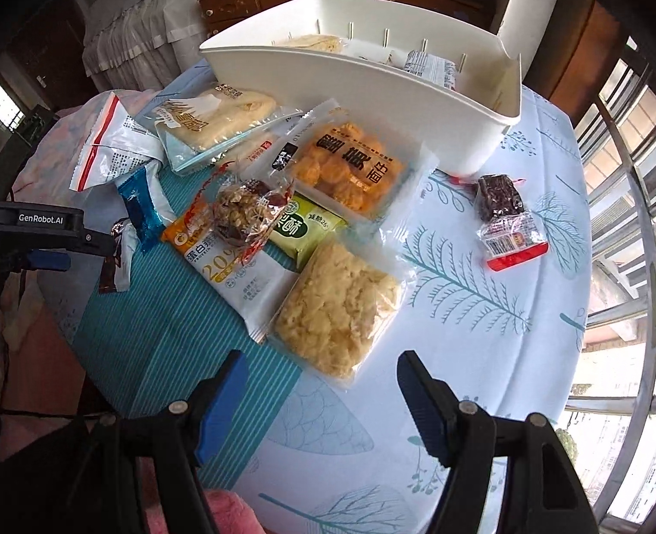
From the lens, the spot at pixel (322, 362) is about 0.141 meters away.
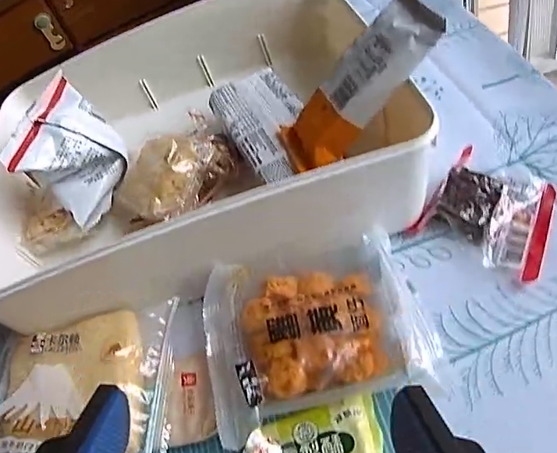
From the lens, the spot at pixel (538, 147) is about 0.311 meters away.
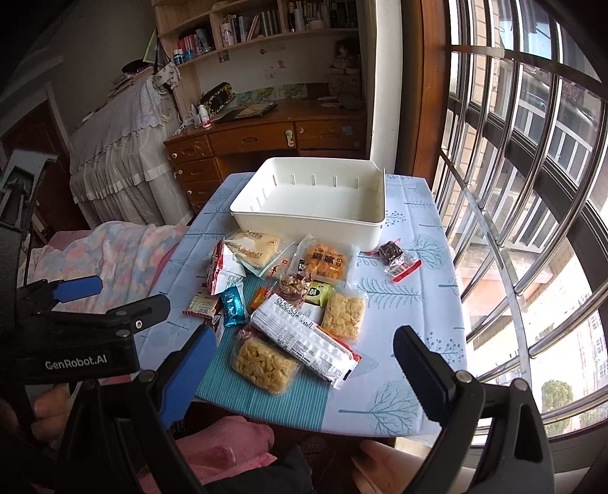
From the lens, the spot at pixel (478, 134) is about 0.375 meters away.
